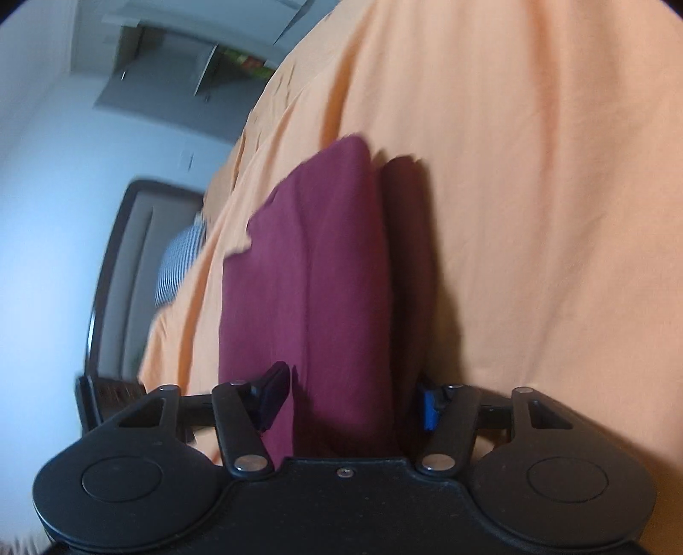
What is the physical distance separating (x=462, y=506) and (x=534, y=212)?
10.7 centimetres

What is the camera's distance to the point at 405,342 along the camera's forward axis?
0.121 meters

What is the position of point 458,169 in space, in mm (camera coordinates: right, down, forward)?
(53, -61, 142)

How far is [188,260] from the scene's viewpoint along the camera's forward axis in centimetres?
155.2

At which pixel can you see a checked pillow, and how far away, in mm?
(179,261), 1566 mm

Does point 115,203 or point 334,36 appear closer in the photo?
point 334,36

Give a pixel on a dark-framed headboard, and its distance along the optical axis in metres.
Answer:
(124, 265), 1.649 metres

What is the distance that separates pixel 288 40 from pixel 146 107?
4.536 ft

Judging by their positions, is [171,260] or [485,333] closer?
[485,333]

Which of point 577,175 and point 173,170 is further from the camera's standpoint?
point 173,170

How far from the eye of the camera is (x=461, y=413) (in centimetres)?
7.7

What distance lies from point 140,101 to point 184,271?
1.942 meters

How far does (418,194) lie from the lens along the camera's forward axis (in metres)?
0.156

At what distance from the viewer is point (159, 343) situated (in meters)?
0.946

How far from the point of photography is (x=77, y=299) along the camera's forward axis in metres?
1.522

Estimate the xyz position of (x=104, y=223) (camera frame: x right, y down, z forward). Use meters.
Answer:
(-1.771, -0.512, 1.741)

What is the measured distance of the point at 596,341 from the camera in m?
0.082

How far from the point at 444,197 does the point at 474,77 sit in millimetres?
73

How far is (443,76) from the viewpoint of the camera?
0.153 m
